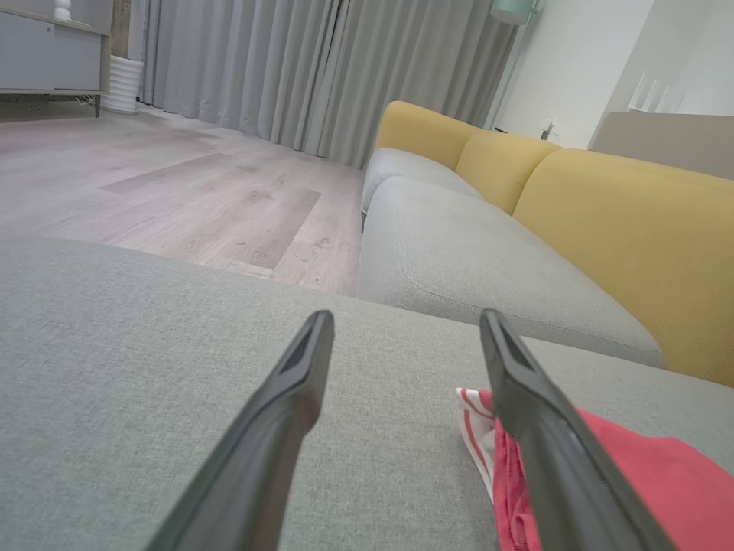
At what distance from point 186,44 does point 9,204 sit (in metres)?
2.742

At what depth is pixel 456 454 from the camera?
22.4 cm

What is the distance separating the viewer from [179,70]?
333.2 centimetres

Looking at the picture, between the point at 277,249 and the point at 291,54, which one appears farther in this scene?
the point at 291,54

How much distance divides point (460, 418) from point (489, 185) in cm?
186.9

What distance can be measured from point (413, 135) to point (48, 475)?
9.145 feet

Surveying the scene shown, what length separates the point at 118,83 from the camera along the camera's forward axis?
8.723 feet

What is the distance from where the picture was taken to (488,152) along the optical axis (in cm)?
211.8

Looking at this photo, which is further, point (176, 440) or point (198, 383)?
point (198, 383)

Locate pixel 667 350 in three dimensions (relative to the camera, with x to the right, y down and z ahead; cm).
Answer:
(60.5, 15.1, 68.2)

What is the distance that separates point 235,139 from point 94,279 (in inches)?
123.49

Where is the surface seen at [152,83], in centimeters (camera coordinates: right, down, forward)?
(-182.3, -164.2, 336.3)

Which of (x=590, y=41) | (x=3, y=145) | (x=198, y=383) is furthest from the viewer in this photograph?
(x=590, y=41)

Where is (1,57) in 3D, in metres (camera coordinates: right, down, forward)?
(-1.602, -0.954, 1.710)

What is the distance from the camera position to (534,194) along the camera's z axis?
1.478 metres

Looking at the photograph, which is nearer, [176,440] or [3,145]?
[176,440]

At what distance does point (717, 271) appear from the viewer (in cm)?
63.3

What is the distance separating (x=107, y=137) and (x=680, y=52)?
2.836 meters

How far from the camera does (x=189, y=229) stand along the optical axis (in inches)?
53.17

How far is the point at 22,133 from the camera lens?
1.795 meters

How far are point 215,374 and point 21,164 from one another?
1767 millimetres

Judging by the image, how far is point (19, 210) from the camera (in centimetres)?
114.9

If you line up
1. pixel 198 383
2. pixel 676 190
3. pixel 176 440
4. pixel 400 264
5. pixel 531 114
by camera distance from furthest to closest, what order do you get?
pixel 531 114
pixel 676 190
pixel 400 264
pixel 198 383
pixel 176 440
